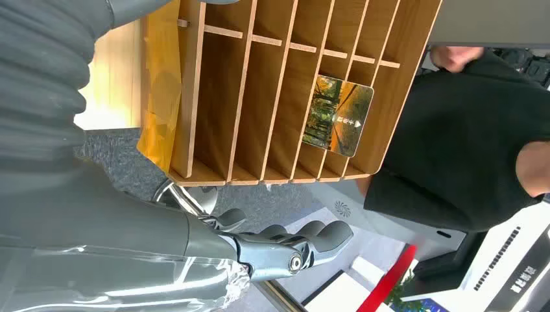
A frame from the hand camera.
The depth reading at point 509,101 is 66.7cm.
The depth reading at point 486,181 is 65.8cm.
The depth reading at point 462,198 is 68.2cm.
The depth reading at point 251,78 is 19.8cm.
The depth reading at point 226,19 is 17.2cm.
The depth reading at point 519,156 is 64.4cm.
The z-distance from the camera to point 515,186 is 64.0cm.
